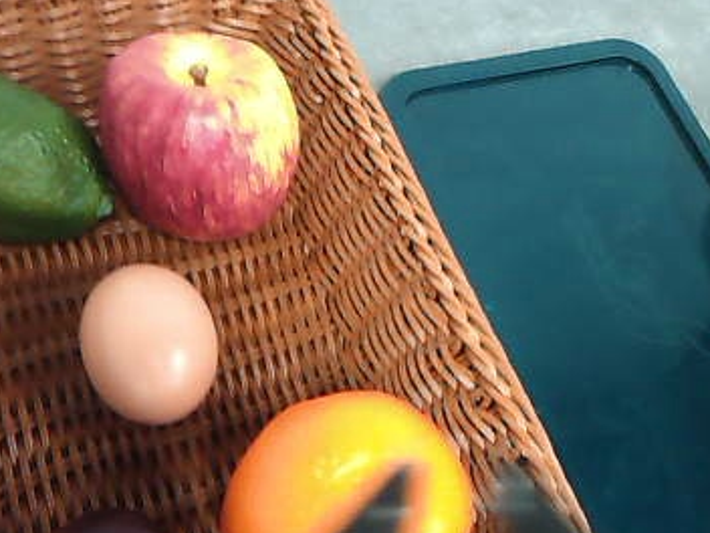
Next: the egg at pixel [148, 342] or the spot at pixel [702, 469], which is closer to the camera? That's the egg at pixel [148, 342].
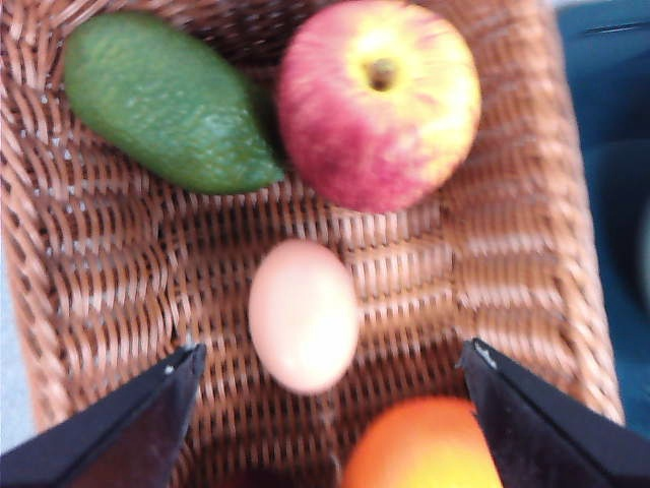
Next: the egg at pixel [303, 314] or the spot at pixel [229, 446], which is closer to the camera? That's the egg at pixel [303, 314].
